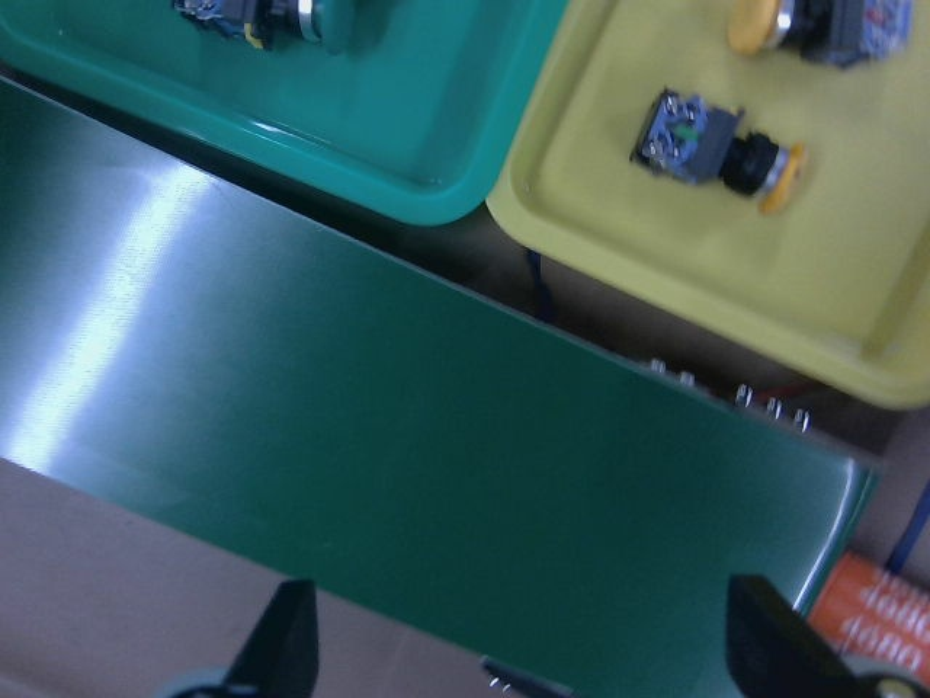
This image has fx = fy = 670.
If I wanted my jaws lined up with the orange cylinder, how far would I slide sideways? Looks like 7.3 inches right.
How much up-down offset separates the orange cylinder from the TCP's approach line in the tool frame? 3.5 inches down.
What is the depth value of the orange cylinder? 13.0 inches, roughly.
